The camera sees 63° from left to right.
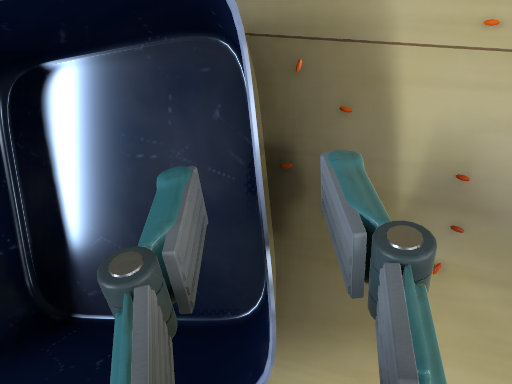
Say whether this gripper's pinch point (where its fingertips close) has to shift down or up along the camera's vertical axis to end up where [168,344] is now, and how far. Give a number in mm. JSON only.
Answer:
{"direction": "down", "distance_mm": 32}

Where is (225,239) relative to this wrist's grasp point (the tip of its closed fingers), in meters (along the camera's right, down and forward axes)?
(-0.017, 0.016, 0.060)

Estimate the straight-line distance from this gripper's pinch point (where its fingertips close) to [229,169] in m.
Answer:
0.059

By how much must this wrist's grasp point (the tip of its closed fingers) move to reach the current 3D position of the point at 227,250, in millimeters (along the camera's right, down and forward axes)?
(-16, 21, 60)

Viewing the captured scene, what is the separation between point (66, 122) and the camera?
21.0 cm

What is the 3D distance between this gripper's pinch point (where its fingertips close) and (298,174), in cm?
5.4

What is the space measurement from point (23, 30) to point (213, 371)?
16.6cm

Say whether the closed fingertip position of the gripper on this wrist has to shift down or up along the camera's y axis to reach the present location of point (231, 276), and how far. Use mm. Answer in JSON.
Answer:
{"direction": "down", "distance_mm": 34}

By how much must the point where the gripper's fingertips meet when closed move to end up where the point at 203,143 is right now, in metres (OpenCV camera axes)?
(-0.027, -0.029, 0.056)

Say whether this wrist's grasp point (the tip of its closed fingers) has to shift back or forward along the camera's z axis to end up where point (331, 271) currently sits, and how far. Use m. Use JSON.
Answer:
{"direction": "forward", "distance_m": 0.052}

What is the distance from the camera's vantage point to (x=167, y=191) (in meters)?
0.129

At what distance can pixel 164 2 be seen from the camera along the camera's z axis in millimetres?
162

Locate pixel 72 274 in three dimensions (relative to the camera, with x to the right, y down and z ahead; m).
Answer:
(-0.098, 0.044, 0.222)

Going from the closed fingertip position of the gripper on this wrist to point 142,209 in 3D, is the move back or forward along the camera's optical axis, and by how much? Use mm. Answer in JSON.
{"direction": "forward", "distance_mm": 69}

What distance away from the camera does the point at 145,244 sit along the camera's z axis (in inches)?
4.32

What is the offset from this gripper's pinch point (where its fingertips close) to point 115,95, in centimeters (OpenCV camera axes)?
(-7.0, -5.3, 6.4)

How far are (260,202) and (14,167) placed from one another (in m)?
0.156

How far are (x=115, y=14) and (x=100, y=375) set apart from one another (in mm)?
153

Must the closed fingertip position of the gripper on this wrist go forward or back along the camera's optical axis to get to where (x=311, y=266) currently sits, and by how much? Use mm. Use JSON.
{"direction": "forward", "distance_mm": 54}

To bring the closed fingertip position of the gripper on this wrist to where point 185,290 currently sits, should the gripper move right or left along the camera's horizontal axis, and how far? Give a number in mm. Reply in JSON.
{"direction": "left", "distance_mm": 22}
